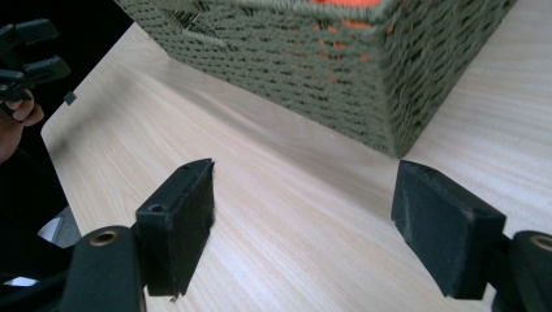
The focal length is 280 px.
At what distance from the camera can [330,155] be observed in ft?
0.748

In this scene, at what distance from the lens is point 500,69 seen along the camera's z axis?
195 mm

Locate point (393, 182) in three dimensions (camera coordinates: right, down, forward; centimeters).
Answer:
(8.1, 1.8, 19.5)

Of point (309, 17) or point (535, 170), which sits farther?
point (535, 170)

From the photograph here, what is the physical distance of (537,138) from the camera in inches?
6.59

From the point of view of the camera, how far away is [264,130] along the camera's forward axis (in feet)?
0.895

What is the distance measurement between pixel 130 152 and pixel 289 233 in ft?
0.844

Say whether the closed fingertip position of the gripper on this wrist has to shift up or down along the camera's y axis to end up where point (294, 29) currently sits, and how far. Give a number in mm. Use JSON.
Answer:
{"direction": "up", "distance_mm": 74}

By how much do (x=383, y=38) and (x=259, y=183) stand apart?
16.1cm

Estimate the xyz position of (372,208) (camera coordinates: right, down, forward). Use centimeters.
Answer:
(6.7, 3.6, 19.4)

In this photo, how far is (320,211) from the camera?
210 millimetres

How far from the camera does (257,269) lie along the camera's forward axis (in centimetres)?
21.3

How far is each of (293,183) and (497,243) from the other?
170 mm

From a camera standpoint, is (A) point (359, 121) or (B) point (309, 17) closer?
(B) point (309, 17)

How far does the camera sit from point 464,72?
205 mm

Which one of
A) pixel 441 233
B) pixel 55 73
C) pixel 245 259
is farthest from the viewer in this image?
pixel 55 73

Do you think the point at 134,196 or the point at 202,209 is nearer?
the point at 202,209

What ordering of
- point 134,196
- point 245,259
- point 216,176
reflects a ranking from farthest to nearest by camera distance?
point 134,196 → point 216,176 → point 245,259

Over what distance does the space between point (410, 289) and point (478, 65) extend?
164 mm

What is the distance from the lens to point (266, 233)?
223 mm

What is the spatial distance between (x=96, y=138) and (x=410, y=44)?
0.446m

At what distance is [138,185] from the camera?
327mm

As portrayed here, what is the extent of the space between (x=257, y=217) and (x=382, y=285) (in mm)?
105

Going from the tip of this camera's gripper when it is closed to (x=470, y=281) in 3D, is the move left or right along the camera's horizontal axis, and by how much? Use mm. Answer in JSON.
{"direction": "right", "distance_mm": 39}

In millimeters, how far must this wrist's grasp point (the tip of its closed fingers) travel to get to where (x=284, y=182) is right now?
125

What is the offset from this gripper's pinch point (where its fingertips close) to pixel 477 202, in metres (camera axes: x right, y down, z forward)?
(0.041, 0.005, -0.043)

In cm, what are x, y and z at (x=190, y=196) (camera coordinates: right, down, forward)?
(-2.3, 1.1, 7.8)
